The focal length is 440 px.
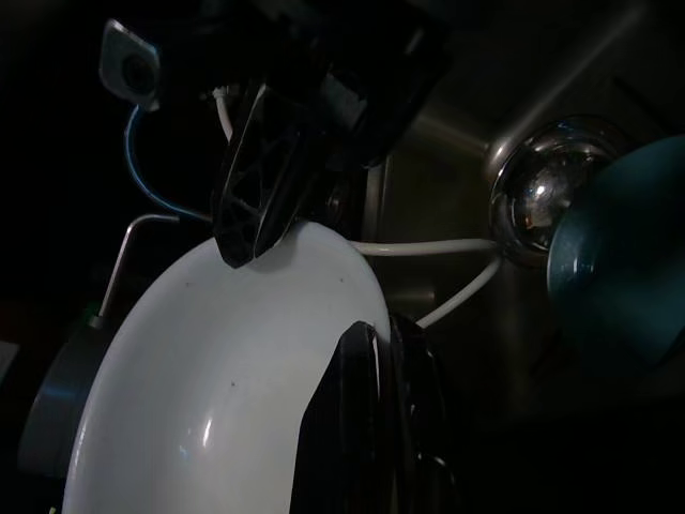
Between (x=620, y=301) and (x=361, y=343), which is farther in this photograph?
(x=620, y=301)

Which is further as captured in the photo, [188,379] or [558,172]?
[558,172]

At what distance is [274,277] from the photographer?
0.16 meters

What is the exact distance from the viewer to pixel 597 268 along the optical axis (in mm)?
363

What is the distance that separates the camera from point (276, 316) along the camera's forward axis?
16.2cm

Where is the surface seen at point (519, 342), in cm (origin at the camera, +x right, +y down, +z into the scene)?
(18.2, 9.5, 46.0)

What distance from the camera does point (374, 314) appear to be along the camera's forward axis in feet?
0.35

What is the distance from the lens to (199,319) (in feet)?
0.58

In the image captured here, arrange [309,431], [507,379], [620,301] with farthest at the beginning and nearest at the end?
[507,379] > [620,301] > [309,431]

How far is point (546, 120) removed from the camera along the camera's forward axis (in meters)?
0.53

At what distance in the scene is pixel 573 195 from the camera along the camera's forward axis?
447 millimetres

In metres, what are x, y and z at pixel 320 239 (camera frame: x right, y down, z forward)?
(-0.008, -0.004, 0.134)

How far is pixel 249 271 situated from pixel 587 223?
0.33 meters

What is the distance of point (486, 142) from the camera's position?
1.908 feet

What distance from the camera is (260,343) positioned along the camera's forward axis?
168mm

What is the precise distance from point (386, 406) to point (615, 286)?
0.34m

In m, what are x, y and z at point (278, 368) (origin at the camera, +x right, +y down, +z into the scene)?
(-0.025, 0.043, 0.162)

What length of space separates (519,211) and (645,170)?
0.14 meters

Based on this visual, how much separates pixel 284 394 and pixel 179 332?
0.05 m

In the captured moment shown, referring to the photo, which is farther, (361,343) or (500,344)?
(500,344)

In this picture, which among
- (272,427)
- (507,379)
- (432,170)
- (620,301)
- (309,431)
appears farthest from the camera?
(432,170)

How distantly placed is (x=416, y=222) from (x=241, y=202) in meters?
0.42

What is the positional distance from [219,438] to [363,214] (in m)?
0.40
